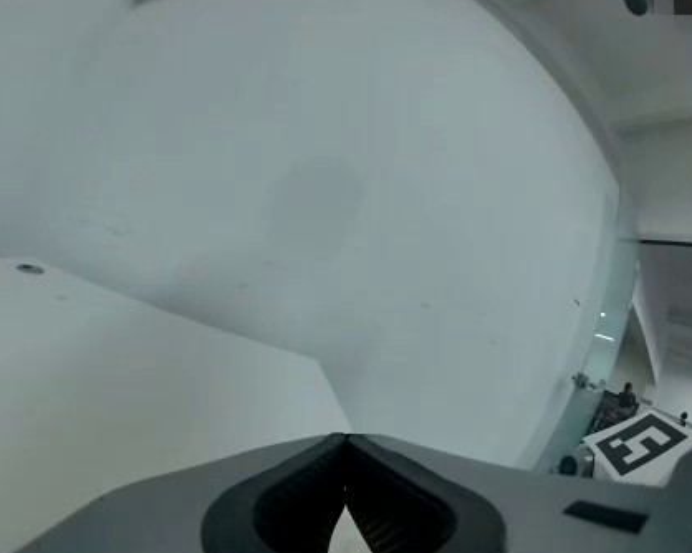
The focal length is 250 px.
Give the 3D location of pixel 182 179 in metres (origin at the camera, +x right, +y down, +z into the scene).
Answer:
(-0.407, -0.255, 0.557)

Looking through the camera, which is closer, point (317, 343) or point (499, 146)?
point (317, 343)

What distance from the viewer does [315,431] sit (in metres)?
0.299

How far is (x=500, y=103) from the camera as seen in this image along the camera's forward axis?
0.874m

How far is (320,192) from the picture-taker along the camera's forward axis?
66.8cm

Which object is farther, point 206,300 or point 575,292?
point 575,292

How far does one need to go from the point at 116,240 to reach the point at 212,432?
0.587m

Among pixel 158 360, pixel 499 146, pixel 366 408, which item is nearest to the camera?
pixel 158 360

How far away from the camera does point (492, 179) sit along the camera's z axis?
85.8 centimetres

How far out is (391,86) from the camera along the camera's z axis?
2.364 feet

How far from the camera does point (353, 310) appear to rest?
70.9cm

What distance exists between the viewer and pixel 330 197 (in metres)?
0.677

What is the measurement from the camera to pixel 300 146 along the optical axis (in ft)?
2.120

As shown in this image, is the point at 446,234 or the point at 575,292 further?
the point at 575,292

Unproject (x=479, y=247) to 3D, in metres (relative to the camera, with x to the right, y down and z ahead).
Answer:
(0.478, -0.113, 0.846)

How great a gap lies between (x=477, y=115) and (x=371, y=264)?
29.09 inches

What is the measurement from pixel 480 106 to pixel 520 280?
719mm

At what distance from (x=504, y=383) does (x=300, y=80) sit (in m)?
1.367

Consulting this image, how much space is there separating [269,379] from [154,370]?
0.188 m

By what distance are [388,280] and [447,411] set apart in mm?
588

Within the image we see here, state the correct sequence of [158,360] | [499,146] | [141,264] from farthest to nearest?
[499,146]
[141,264]
[158,360]

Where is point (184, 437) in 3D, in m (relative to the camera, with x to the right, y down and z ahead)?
(-0.167, 0.161, 0.196)

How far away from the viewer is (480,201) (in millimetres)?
842
